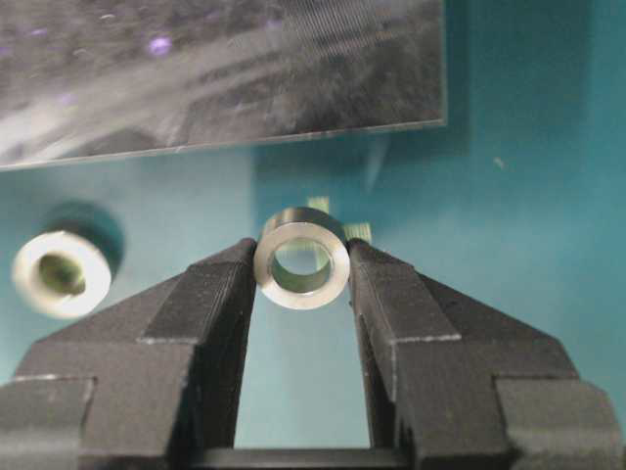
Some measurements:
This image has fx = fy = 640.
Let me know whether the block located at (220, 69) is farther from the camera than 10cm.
yep
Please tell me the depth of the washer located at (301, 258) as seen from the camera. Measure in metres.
0.181m
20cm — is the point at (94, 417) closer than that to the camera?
yep
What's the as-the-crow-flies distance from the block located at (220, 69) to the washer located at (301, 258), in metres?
0.065m
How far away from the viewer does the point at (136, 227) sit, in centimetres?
17.8cm
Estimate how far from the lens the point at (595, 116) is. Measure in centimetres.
16.0cm
